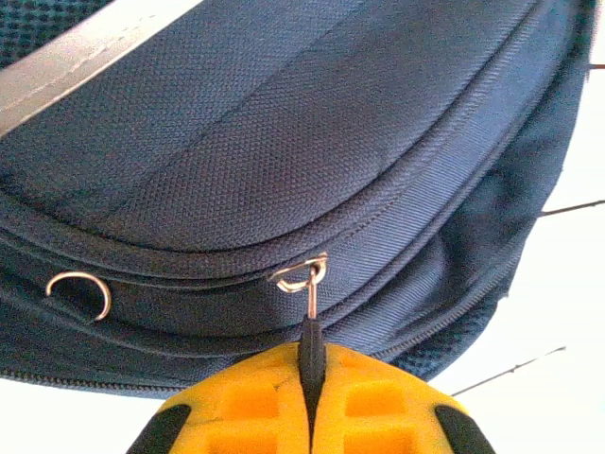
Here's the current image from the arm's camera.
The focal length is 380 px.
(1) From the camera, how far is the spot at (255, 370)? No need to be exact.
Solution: 8 cm
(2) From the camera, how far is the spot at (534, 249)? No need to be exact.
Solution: 25 cm
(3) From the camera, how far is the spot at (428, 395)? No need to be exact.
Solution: 7 cm
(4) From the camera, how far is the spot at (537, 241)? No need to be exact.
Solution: 25 cm
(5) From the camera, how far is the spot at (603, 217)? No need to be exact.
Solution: 28 cm
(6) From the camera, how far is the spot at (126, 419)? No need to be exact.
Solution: 16 cm
